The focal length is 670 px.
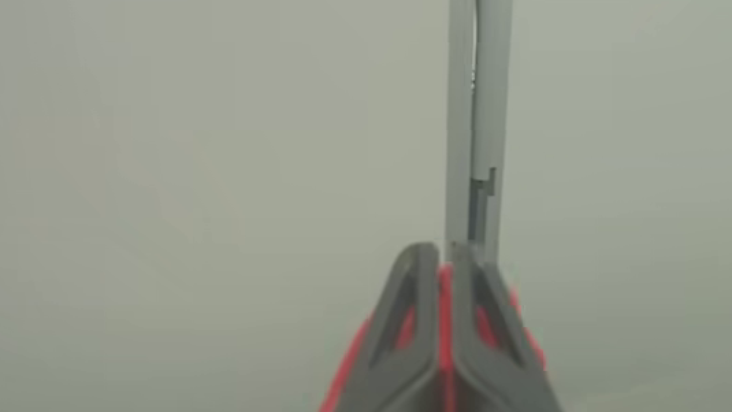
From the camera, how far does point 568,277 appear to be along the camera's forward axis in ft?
2.744

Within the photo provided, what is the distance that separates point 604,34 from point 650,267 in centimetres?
31.9

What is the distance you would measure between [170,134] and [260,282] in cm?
17.8

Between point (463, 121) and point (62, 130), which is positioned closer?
point (62, 130)

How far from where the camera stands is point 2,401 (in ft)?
2.278

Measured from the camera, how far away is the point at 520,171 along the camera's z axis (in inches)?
30.65

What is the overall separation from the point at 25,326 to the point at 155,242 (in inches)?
5.42

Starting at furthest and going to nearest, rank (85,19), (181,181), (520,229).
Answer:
(520,229) → (181,181) → (85,19)

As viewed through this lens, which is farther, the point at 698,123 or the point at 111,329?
the point at 698,123

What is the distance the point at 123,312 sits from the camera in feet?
2.295

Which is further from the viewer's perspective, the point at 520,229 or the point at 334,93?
the point at 520,229

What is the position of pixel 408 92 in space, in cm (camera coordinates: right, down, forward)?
(4.5, -11.9, 70.7)

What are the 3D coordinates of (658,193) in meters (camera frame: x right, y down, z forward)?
(0.375, -0.014, 0.829)

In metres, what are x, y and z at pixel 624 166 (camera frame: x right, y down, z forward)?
(0.320, -0.048, 0.807)

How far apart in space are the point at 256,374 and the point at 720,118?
2.106 feet

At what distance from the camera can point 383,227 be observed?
745 millimetres

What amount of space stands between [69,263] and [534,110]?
1.646 ft

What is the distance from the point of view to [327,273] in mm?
744

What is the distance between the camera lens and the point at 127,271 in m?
0.689

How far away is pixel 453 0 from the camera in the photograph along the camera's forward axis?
0.690 metres

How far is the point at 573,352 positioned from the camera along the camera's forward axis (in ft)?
2.867

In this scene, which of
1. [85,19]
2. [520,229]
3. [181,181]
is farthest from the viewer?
[520,229]

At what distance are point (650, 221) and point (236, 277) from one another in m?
0.514
